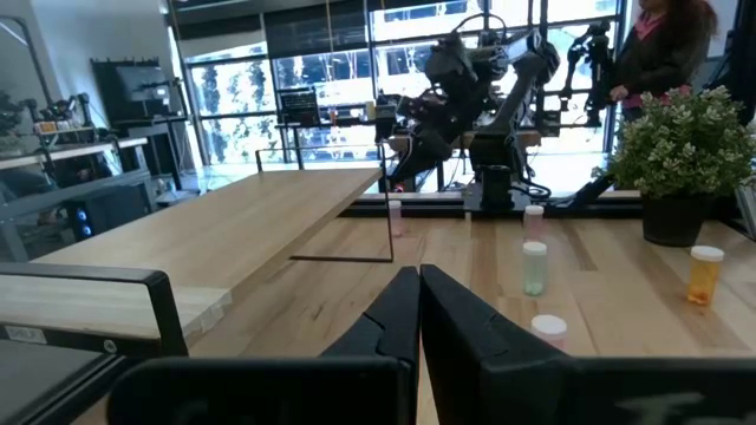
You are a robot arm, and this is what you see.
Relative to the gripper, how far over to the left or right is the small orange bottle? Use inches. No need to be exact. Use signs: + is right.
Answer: +13
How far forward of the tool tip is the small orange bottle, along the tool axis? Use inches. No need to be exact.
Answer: 11
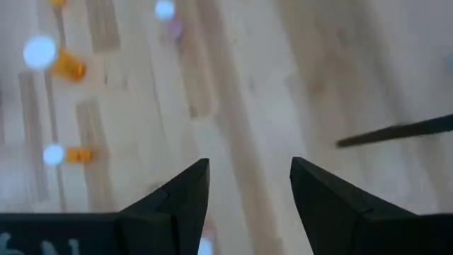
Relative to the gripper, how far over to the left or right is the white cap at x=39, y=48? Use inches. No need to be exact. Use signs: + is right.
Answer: -10
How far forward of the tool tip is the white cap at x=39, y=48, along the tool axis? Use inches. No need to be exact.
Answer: 9
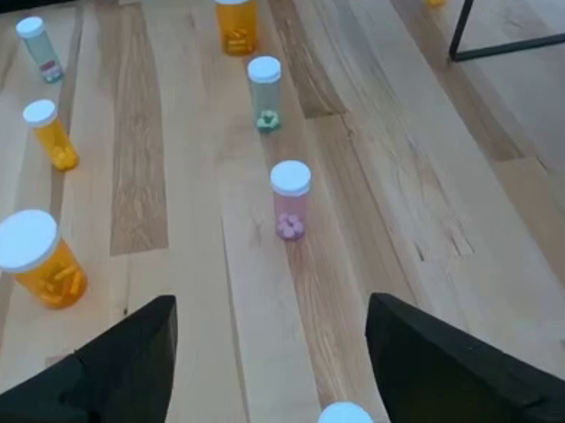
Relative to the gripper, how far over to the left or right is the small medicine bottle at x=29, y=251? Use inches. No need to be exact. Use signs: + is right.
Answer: -5
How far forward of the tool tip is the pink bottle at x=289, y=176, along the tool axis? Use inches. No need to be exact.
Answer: 8
